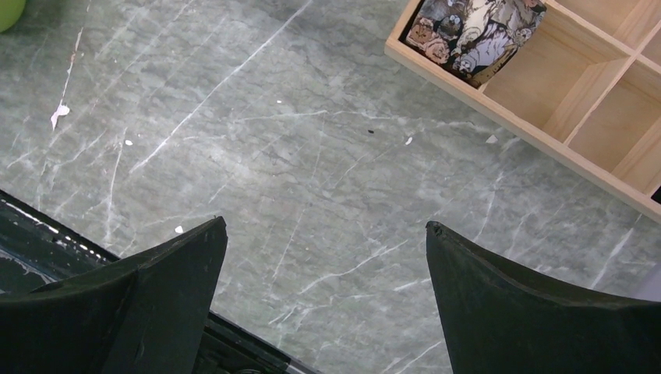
Prompt: What distance is the spot at <55, 231> from the camera at?
Options: 168.6 centimeters | 39.6 centimeters | 81.7 centimeters
Response: 39.6 centimeters

Prompt: Could you check if the spot at <94, 17> is closer to the camera than 20 centimeters?
Options: No | Yes
Response: No

Prompt: please estimate depth for the spot at <492, 289>
Options: 17.4 centimeters | 73.7 centimeters | 8.4 centimeters | 35.8 centimeters
Response: 8.4 centimeters

